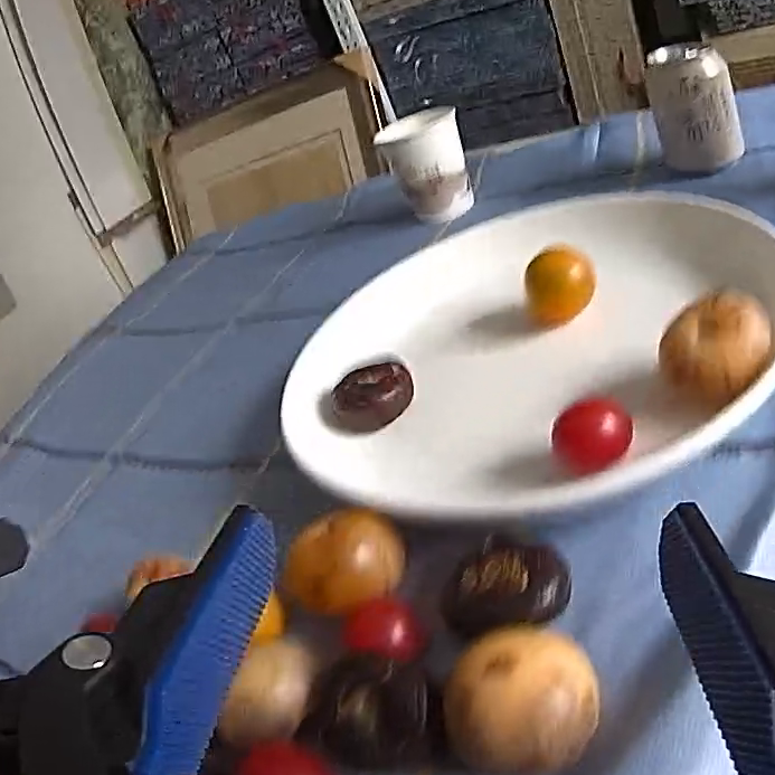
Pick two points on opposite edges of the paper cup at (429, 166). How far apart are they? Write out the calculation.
Real size: about 6.4 cm
Endpoints: (392, 175), (466, 158)
Size in pixels = sqrt((466 - 392)^2 + (175 - 158)^2) = 76 px
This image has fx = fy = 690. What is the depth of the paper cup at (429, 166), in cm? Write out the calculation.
Depth = focal length * real size / size in pixels = 690 * 6.4 / 76 = 58.1 cm
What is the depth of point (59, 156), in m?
1.41
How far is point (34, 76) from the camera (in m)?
1.32
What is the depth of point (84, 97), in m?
1.45
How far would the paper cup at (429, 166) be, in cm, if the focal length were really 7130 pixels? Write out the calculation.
Depth = focal length * real size / size in pixels = 7130 * 6.4 / 76 = 600.4 cm
